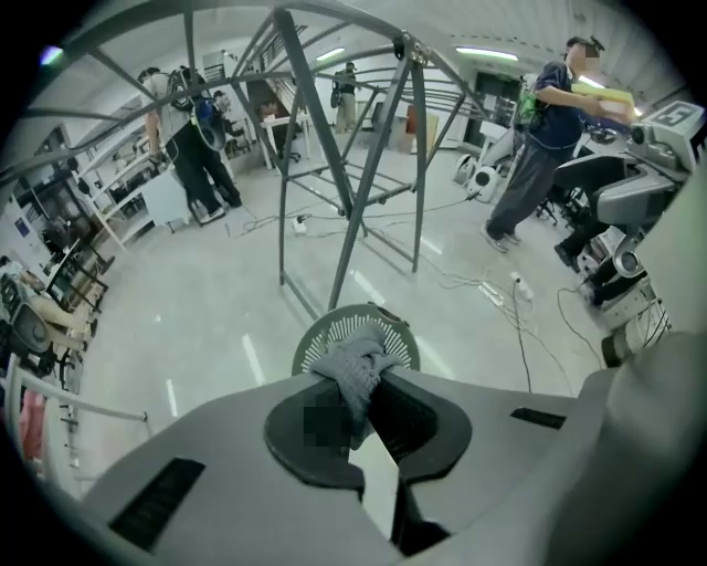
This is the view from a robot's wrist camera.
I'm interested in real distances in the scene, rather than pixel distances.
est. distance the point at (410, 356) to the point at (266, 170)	318.4 cm.
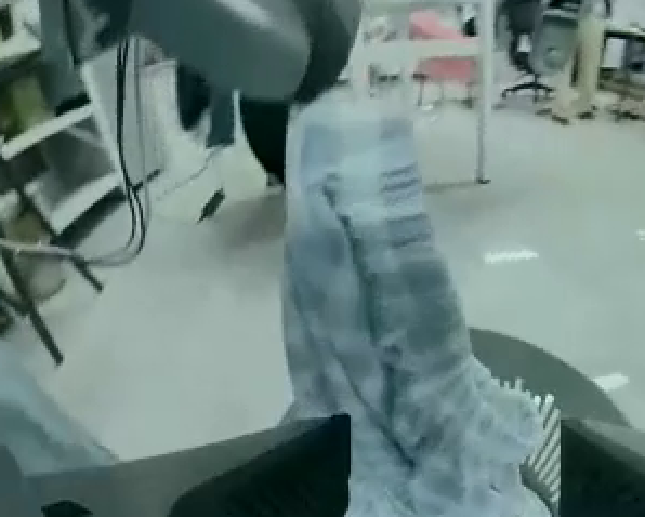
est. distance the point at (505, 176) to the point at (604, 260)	70.1 cm.
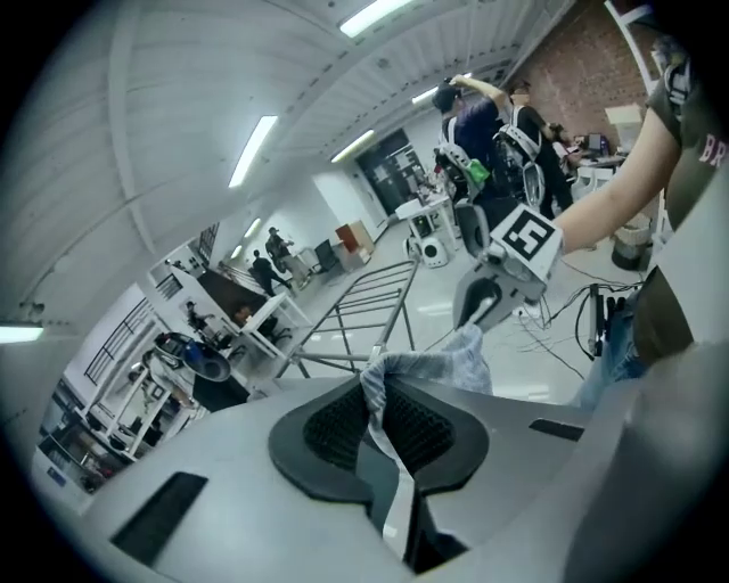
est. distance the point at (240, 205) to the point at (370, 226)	341.9 cm.
